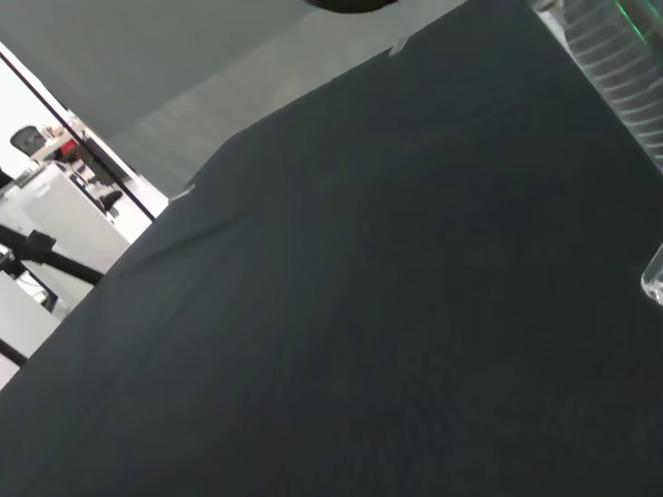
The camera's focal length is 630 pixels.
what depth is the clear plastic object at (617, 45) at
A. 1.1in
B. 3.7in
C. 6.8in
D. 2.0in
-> C
